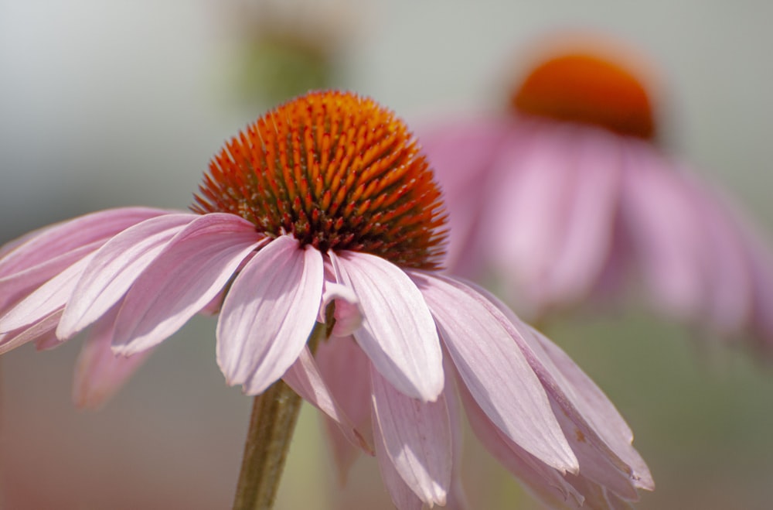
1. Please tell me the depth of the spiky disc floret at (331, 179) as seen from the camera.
183 mm
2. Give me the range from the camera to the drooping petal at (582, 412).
156 mm
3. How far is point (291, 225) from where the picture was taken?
176 mm
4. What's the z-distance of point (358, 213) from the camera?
182 mm
